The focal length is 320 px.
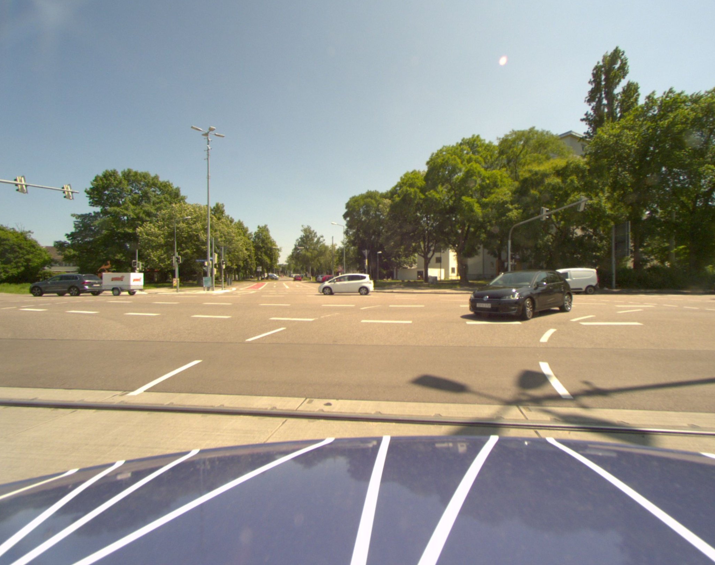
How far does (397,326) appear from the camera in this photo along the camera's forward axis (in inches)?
362

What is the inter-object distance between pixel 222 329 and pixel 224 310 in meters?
4.78

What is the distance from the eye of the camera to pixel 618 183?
904 inches

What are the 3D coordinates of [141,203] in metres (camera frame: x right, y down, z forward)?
(-39.38, -14.60, 63.03)

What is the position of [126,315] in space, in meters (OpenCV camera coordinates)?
(-8.59, 1.22, 12.95)

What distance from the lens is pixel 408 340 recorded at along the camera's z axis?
7.53m

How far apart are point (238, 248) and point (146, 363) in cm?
4435

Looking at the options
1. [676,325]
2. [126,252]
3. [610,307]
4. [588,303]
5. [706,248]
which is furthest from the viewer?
[126,252]

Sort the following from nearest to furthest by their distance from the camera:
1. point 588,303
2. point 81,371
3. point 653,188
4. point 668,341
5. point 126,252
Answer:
point 81,371 → point 668,341 → point 588,303 → point 653,188 → point 126,252

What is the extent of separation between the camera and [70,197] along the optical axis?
20.5m

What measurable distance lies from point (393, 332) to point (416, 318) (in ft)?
8.29

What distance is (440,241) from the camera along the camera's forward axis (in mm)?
49883

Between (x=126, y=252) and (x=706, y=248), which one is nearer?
(x=706, y=248)

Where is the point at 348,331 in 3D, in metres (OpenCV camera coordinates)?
(-0.18, 1.30, 8.51)

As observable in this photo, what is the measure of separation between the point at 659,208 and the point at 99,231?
79.5m

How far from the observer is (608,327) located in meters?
8.12

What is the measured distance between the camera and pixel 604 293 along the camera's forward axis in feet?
64.2

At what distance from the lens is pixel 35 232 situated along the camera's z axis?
2853 inches

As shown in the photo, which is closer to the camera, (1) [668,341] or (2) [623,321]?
(1) [668,341]

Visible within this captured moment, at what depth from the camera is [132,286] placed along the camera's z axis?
974 inches

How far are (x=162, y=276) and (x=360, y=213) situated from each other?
42589mm

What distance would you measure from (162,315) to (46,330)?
122 inches
